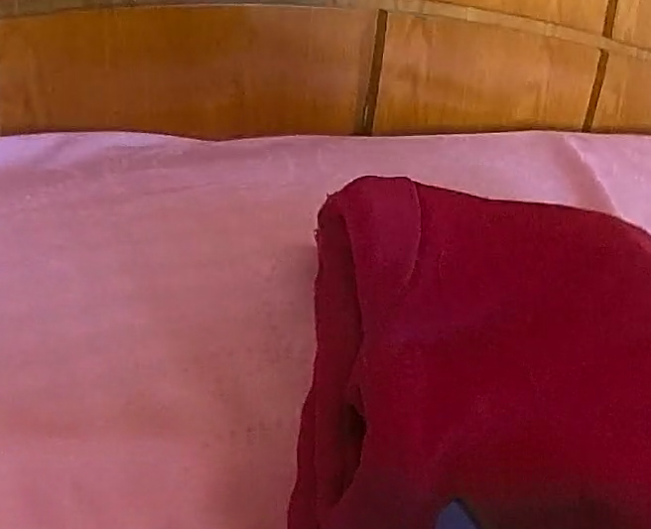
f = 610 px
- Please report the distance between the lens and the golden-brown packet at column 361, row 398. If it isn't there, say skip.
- skip
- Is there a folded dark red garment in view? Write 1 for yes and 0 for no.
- 1
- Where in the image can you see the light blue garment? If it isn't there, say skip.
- skip
